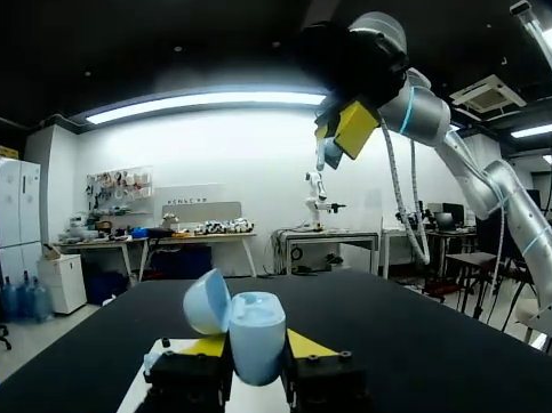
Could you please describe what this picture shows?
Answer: A gripper holds a small rounded object with an open lid over a dark table, in a workshop-like room with another robot arm on the right and workbenches along the back wall.
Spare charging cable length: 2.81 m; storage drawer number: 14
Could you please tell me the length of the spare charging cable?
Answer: 2.81 m
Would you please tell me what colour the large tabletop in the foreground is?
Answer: Black
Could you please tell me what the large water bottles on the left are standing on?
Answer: The floor
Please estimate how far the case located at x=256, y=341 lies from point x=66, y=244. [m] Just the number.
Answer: 3.36
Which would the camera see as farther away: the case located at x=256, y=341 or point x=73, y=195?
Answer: point x=73, y=195
